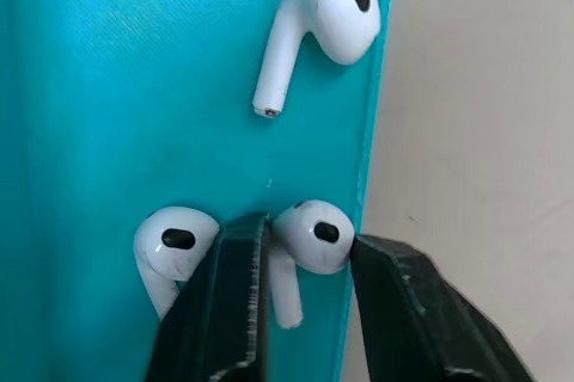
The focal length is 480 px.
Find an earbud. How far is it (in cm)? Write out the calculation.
Position in the image: (172, 240)
Edges: (144, 283), (193, 209)
Size in pixels = √((193 - 144)² + (283 - 209)²) = 89 px
Physical size ≈ 1.9 cm
Distance = focal length × physical size / size in pixels = 480 × 1.9 / 89 = 10.2 cm
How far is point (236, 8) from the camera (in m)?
0.10
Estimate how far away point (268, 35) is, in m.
0.10
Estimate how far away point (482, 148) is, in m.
0.12
